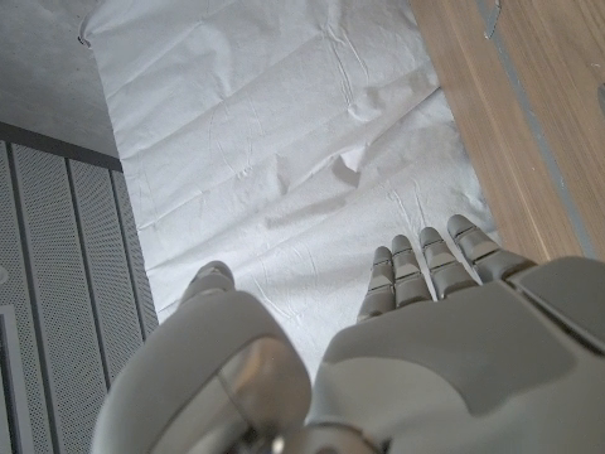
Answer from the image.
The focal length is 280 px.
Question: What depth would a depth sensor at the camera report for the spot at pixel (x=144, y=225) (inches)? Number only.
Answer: 33.6

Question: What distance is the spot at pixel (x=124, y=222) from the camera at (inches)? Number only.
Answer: 62.7

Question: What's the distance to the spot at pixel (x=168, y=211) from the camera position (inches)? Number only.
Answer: 32.5

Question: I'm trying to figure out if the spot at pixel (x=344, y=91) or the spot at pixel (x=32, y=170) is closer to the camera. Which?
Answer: spot at pixel (x=344, y=91)

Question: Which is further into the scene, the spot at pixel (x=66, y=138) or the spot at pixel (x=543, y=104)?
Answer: spot at pixel (x=66, y=138)

